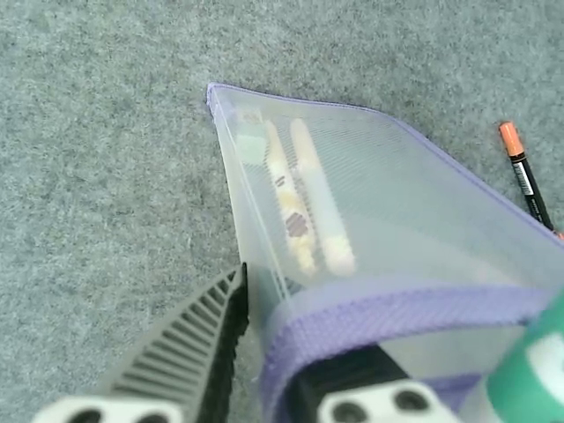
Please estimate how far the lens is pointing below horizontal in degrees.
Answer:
About 76 deg.
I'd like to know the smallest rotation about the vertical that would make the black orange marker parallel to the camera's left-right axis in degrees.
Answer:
About 63 deg.
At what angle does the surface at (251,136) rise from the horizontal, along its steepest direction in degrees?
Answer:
About 47 deg.
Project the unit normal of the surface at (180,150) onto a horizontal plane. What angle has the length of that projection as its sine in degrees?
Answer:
About 0 deg.
